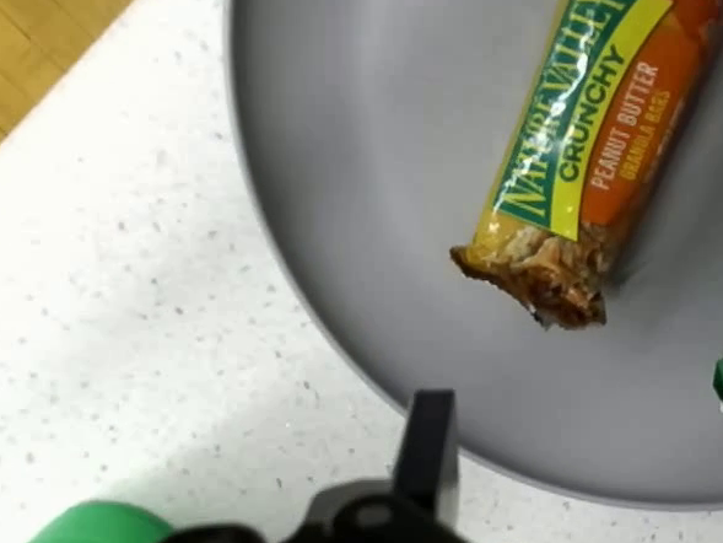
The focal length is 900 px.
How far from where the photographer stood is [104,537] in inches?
12.32

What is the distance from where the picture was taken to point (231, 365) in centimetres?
30.8

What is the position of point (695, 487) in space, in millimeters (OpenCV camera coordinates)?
(109, 71, 278)

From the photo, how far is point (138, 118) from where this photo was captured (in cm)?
28.5

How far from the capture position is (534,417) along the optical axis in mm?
284

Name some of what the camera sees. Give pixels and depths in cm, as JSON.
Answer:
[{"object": "round grey tray", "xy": [375, 73], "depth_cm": 26.2}]

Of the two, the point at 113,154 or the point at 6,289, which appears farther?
the point at 6,289

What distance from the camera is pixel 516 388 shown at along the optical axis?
0.283 metres

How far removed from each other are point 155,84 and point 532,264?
12.3 cm

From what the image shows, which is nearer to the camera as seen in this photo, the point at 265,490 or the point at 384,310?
the point at 384,310

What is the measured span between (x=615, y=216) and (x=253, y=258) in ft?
0.384

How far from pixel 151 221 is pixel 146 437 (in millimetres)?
78

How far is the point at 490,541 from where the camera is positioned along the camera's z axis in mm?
314

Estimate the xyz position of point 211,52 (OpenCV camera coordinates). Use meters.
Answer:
(-0.041, -0.063, 0.274)

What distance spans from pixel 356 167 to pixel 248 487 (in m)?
0.124

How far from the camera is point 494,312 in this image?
279mm

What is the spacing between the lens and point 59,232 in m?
0.303

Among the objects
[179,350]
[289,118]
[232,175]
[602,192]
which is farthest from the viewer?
[179,350]
